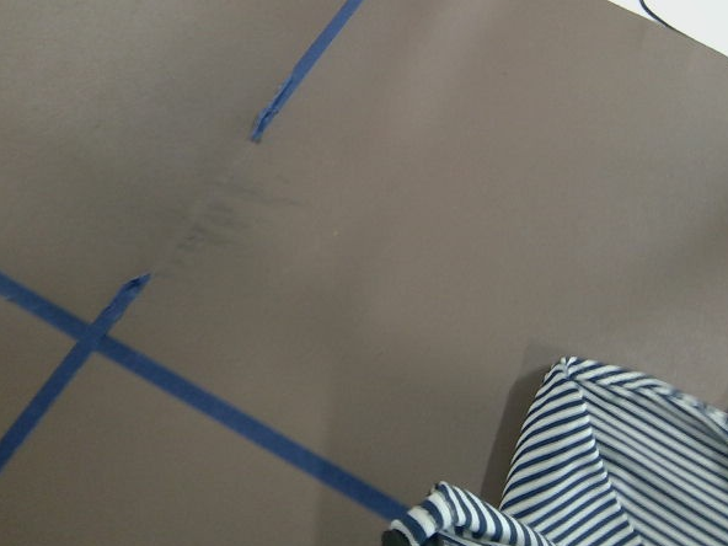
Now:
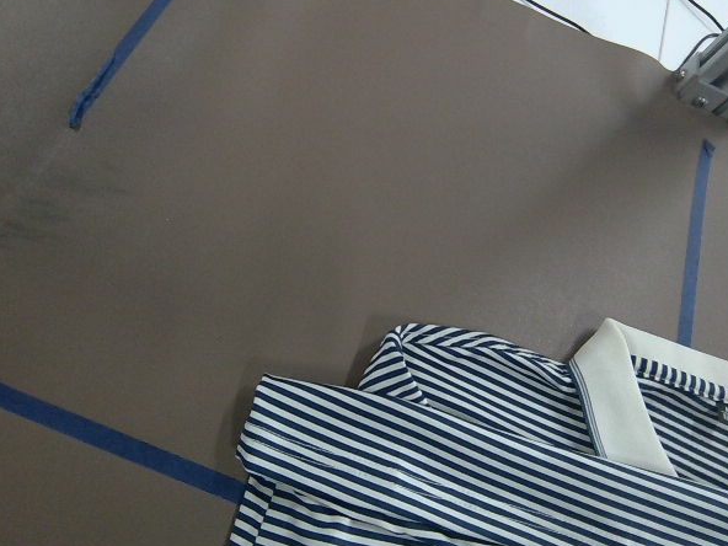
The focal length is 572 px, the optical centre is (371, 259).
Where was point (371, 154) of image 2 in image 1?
[531, 182]
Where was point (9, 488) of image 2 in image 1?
[188, 476]
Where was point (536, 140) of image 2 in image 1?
[701, 178]
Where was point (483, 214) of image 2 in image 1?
[645, 251]
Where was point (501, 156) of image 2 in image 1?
[663, 192]
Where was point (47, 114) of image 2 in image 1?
[231, 128]
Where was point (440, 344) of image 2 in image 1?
[600, 382]
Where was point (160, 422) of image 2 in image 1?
[324, 429]
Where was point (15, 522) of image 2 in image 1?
[192, 509]
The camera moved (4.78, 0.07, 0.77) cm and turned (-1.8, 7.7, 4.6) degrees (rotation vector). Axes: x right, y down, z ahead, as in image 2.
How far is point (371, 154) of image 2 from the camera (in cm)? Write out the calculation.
In image 1: (531, 182)
Lens distortion: small
Corrected for the turn = (531, 182) rotated by (1.8, -7.7, -4.6) degrees = (444, 157)
Shift in x = 444 - 371 = 73 px
Pixels from centre = 444 - 371 = 73 px
Depth = (focal length · move right - pixels from centre · move ahead) / shift = (572 · 4.78 - 73 · 0.77) / 73 = (2734.16 - 56.21) / 73 = 2677.95 / 73 = 36.7 cm
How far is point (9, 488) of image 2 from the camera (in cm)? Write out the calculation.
In image 1: (188, 476)
Lens distortion: small
Corrected for the turn = (188, 476) rotated by (1.8, -7.7, -4.6) degrees = (120, 484)
Shift in x = 120 - 9 = 111 px
Pixels from centre = 120 - 371 = -251 px
Depth = (focal length · move right - pixels from centre · move ahead) / shift = (572 · 4.78 - (-251) · 0.77) / 111 = (2734.16 - (-193.27)) / 111 = 2927.43 / 111 = 26.4 cm
